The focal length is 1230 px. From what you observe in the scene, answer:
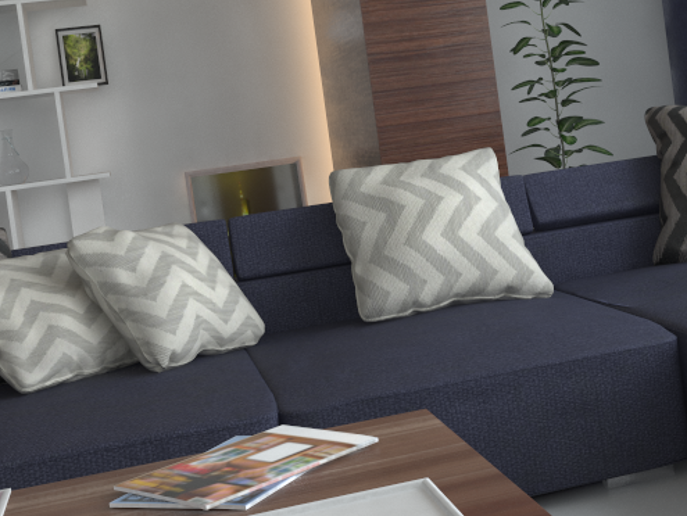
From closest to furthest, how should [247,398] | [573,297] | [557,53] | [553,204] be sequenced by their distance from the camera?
[247,398] < [573,297] < [553,204] < [557,53]

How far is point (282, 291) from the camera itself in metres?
3.23

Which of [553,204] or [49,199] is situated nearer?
[553,204]

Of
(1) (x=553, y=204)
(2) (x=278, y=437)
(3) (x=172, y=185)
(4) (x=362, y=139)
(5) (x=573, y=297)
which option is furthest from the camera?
(3) (x=172, y=185)

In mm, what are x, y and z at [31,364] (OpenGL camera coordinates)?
(-665, -222, -2738)

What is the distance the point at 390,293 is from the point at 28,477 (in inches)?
40.4

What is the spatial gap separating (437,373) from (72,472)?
27.6 inches

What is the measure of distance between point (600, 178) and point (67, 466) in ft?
5.82

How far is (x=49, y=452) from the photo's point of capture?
2.29 metres

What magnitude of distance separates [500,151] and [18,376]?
2.14 metres

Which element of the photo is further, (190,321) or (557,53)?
(557,53)

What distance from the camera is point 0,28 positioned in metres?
5.12

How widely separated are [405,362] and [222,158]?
115 inches

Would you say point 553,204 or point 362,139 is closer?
point 553,204

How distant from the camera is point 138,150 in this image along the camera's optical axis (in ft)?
17.3

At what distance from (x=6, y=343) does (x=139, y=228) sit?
8.40ft

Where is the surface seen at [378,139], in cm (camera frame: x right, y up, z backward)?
(12, 41, -425)

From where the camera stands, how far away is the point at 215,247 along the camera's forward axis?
3.23 meters

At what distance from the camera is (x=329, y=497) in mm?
1615

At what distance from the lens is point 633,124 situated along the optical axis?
18.1 ft

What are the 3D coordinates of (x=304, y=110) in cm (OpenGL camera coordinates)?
(-17, 65, -537)

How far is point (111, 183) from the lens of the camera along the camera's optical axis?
5257 mm

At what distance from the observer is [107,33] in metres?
5.20
